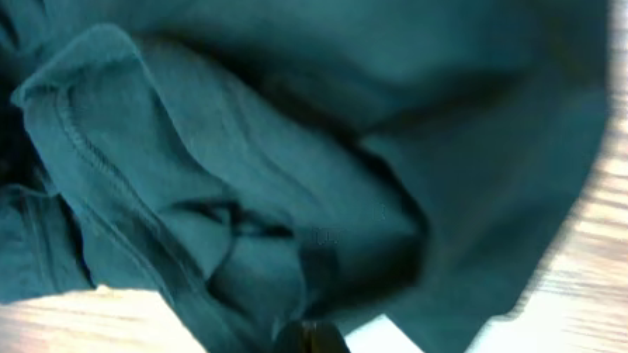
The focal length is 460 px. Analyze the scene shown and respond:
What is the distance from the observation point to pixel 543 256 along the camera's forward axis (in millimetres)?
206

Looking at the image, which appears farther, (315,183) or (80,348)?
(80,348)

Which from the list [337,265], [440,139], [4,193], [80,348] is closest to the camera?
[440,139]

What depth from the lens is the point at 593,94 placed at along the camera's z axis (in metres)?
0.177

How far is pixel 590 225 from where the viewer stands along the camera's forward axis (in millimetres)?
198

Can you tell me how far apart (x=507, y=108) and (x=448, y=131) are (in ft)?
0.080

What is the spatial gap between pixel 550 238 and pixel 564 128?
0.050 meters

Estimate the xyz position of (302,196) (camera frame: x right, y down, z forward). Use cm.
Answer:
(-0.5, 0.9, 20.7)

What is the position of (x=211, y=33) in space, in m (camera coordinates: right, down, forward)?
(-0.048, -0.067, 0.213)

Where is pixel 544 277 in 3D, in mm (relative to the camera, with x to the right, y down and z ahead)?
(108, 47, 214)

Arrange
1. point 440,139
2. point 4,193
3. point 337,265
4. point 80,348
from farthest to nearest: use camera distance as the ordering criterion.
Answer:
point 80,348
point 4,193
point 337,265
point 440,139

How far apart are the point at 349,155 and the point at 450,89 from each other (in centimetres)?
5.1

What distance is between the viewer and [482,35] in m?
0.182

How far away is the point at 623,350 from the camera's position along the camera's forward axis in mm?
216

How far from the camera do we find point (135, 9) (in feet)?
0.734

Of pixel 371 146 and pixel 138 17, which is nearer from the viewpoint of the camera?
pixel 371 146

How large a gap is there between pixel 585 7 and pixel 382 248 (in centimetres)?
12.4

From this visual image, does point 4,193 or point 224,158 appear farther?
point 4,193

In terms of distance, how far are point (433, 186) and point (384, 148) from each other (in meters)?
0.026

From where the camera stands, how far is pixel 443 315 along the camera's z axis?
0.710 ft

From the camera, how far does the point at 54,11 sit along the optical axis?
0.783ft

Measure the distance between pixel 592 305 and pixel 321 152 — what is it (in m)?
0.146

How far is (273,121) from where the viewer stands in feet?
0.654
